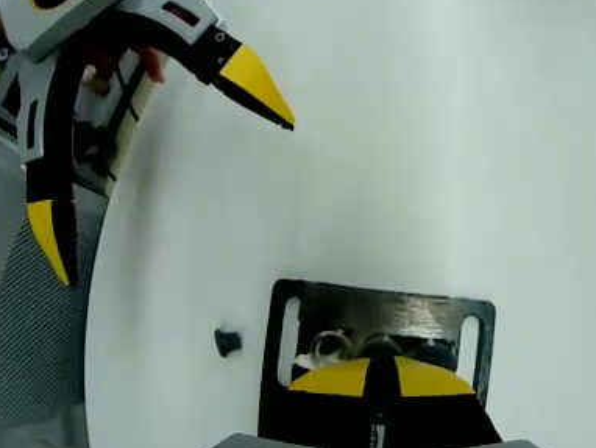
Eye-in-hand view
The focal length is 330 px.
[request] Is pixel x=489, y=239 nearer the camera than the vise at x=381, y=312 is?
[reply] no
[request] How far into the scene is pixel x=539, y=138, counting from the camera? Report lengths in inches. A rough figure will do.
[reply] 7
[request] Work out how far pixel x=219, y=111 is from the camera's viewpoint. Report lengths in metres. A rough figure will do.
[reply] 0.26
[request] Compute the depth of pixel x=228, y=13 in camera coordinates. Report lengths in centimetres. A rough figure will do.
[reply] 31
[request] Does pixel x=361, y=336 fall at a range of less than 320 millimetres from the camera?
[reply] yes
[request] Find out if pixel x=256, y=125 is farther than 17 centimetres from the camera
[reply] yes
